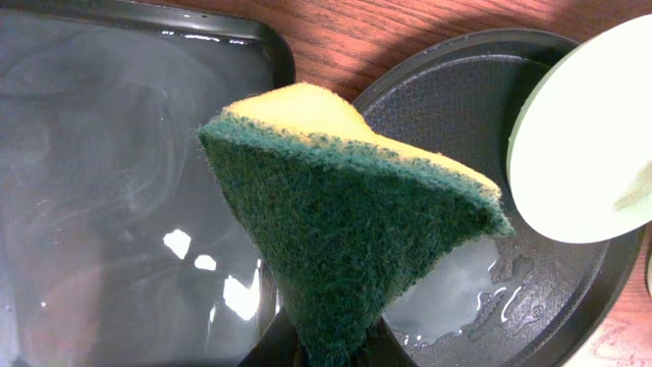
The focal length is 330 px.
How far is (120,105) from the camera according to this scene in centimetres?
19.8

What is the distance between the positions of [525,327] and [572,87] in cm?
24.2

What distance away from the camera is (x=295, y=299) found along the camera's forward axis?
0.07 metres

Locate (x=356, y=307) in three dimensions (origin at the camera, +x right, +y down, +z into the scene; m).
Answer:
(0.005, 0.024, 0.063)

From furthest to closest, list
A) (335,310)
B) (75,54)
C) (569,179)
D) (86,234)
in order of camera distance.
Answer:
(569,179) > (86,234) > (75,54) > (335,310)

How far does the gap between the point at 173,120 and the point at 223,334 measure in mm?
165

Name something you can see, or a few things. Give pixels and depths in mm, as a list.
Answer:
- green-and-yellow sponge (346, 224): 57 mm
- rectangular tray (102, 204): 209 mm

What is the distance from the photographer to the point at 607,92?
266mm

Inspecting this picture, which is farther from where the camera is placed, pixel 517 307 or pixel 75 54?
pixel 517 307

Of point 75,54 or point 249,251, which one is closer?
point 75,54

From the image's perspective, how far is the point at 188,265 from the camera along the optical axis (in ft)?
0.77

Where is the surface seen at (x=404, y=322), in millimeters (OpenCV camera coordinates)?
(69, 125, 296)

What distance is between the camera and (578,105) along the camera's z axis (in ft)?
0.87

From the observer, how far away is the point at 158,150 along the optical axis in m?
0.21

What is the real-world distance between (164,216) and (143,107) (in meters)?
0.07

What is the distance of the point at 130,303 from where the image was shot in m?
0.23

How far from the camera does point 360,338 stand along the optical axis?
0.210 ft

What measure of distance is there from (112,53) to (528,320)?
0.42m
